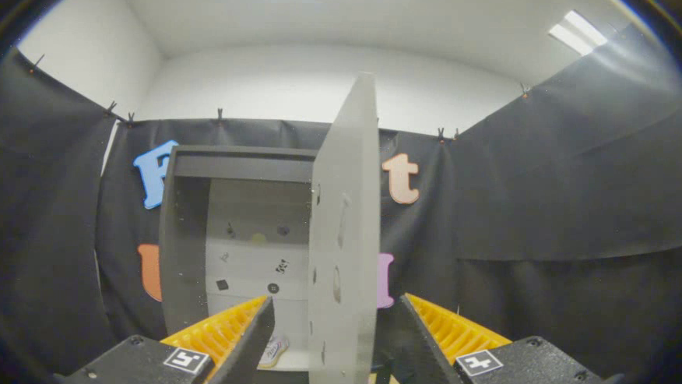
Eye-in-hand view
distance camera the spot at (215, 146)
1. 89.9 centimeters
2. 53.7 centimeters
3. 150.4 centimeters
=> 2.
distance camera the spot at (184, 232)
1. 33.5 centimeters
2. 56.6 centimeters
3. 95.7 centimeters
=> 2.
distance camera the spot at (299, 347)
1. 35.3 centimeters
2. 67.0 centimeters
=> 2.
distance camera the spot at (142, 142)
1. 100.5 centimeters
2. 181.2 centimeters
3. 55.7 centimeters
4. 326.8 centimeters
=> 1.
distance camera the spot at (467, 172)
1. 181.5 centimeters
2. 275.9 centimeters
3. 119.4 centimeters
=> 3.
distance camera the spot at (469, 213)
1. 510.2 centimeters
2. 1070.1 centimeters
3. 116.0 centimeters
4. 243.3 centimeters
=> 3.
